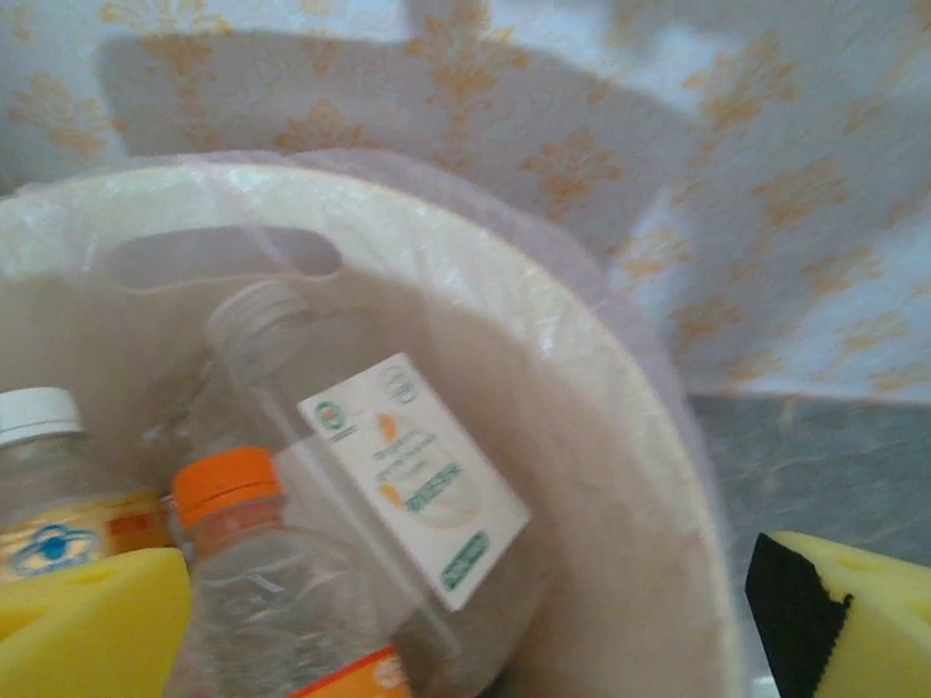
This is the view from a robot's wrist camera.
- Should the hand be moved left or right to match up with the orange label at pixel (373, 676)?
- Left.
- Relative to my fingertips, how far to the side is the white cap at pixel (34, 413)? Give it in millimetres.
- It's 136 millimeters left.
- displacement to the bin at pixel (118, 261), fingertip origin, gripper axes
Give it in millimetres.
- 129 millimeters left, 10 millimeters up and 132 millimeters forward to reach the bin.
- In the robot's wrist image, does the tool tip move up or down to aim at the orange label at pixel (373, 676)?
- Down, in its own frame.
